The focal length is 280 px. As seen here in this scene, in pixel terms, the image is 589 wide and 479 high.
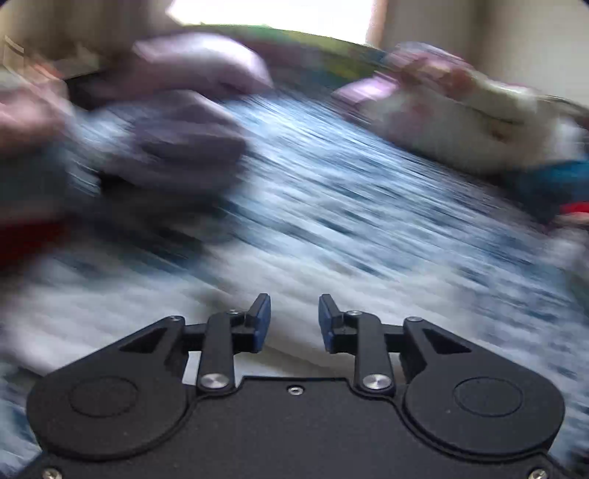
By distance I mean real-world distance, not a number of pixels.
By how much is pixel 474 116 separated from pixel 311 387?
949 millimetres

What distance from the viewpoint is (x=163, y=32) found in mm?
1116

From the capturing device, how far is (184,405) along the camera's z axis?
0.049m

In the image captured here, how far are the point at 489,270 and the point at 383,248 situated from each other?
212 mm

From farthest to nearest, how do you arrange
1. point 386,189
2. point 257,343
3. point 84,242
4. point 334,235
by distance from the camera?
point 386,189 → point 334,235 → point 84,242 → point 257,343

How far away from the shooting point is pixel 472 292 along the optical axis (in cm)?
32.4

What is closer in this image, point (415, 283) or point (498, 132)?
point (415, 283)

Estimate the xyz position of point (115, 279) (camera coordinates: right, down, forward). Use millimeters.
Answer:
(-172, 40, 219)

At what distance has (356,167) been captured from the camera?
0.587 metres

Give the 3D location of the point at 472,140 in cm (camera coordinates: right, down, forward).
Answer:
(57.8, -31.7, 72.2)

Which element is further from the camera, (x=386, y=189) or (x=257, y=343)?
(x=386, y=189)

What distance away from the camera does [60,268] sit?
8.09 inches

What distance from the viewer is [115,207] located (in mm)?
254

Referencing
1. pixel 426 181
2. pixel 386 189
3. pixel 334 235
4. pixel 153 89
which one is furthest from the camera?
pixel 153 89

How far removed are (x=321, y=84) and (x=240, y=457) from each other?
1764 mm

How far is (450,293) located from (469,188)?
1.870 ft

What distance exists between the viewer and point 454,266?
14.36 inches

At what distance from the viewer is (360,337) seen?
0.082 metres

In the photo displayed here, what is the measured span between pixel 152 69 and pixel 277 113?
23.01 inches

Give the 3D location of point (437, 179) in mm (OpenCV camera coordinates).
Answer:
(400, -165, 690)

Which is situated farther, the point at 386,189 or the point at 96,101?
the point at 96,101

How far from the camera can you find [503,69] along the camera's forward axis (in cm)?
114.4

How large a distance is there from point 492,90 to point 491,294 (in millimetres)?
709
